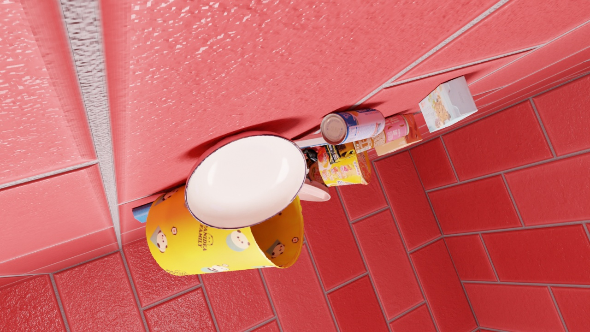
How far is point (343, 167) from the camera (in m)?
1.06
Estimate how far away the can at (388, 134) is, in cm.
101.9
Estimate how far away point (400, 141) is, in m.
1.08
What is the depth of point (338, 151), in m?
0.86
